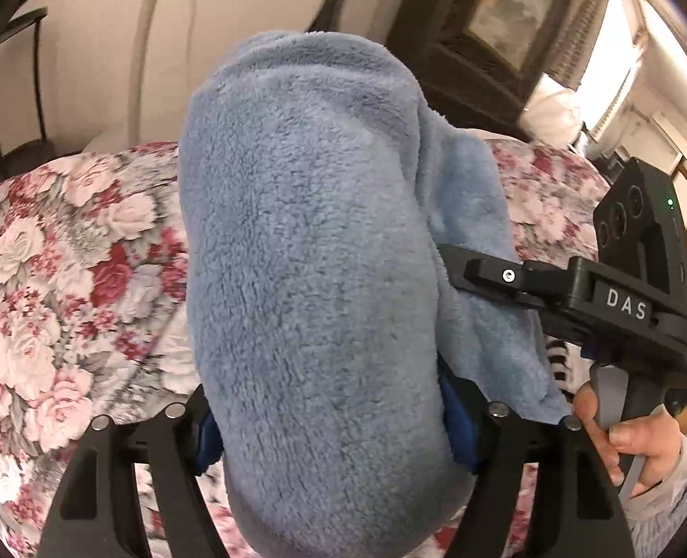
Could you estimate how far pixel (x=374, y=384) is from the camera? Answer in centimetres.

7.2cm.

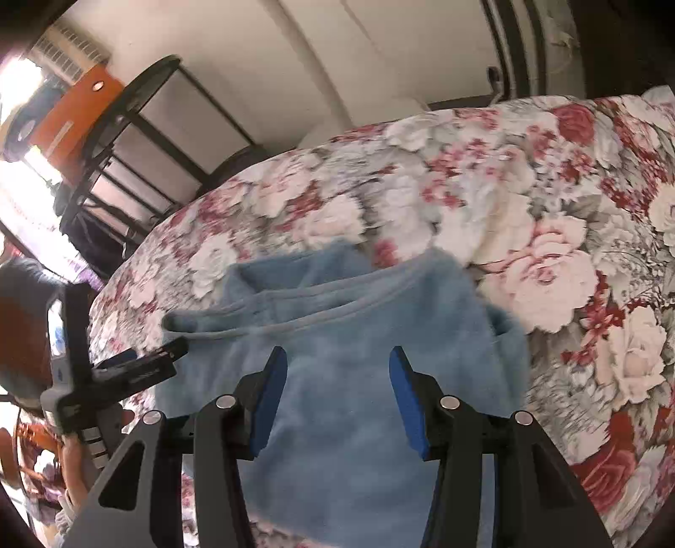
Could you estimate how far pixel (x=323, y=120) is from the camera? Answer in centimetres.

63.7cm.

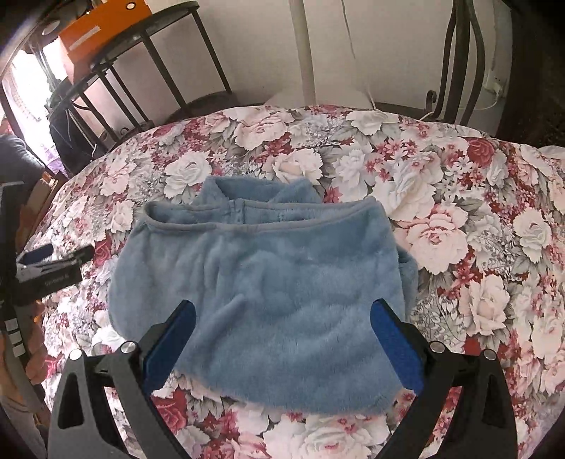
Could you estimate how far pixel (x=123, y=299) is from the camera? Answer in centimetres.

23.3cm.

